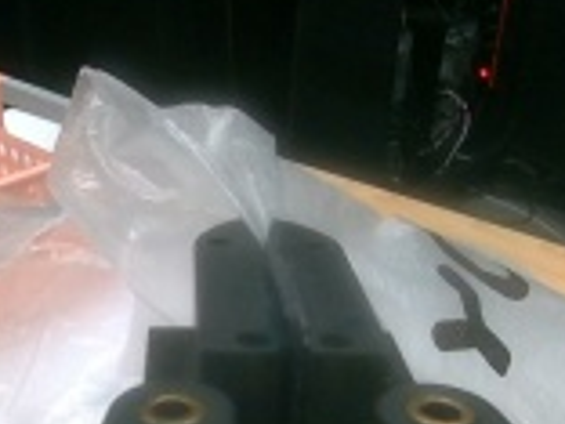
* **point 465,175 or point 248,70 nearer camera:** point 248,70
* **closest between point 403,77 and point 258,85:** point 258,85
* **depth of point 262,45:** 1.62 m
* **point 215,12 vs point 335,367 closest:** point 335,367
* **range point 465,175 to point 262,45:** 0.72 m
